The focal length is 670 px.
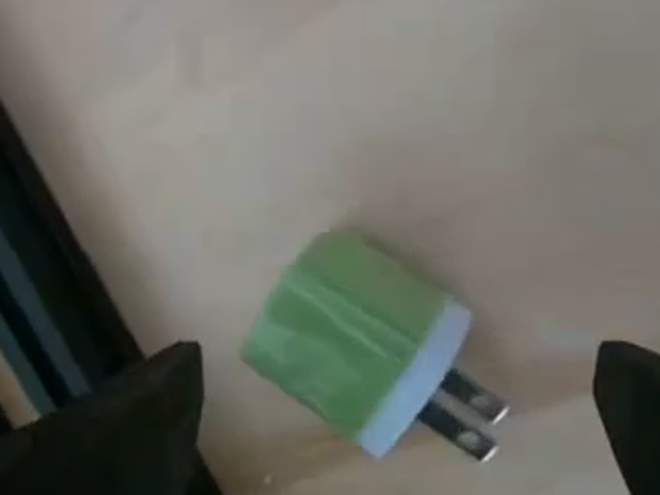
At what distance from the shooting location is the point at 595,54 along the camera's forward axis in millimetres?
108

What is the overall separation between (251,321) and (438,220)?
0.046m

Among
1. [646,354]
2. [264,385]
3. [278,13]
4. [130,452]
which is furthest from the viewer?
[264,385]

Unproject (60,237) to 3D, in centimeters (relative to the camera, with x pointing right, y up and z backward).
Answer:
(-5.8, 0.2, -14.3)

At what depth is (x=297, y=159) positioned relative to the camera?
0.421 feet

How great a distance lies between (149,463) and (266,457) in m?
0.072

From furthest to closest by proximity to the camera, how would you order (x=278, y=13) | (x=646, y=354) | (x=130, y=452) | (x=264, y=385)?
(x=264, y=385), (x=278, y=13), (x=646, y=354), (x=130, y=452)

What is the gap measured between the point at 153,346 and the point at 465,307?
0.072 m

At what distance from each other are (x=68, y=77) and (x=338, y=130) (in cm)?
5.9

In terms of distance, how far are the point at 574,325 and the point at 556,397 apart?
15 millimetres

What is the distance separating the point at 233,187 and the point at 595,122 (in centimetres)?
6.8

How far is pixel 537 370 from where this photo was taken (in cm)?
12.6

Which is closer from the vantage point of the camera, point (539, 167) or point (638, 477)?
point (638, 477)

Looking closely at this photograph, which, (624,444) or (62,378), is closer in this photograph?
(624,444)

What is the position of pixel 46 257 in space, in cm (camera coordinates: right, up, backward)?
(-5.9, -0.2, -13.8)

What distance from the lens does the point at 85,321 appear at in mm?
141

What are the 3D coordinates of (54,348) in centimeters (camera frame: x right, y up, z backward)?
(-5.6, -2.1, -13.5)

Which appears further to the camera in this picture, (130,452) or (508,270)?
(508,270)

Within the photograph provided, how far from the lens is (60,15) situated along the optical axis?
134mm

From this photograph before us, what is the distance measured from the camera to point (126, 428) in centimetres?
7.8

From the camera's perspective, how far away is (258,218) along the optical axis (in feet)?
0.441

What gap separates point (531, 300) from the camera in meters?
0.123

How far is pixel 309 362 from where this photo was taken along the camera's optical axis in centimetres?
11.2
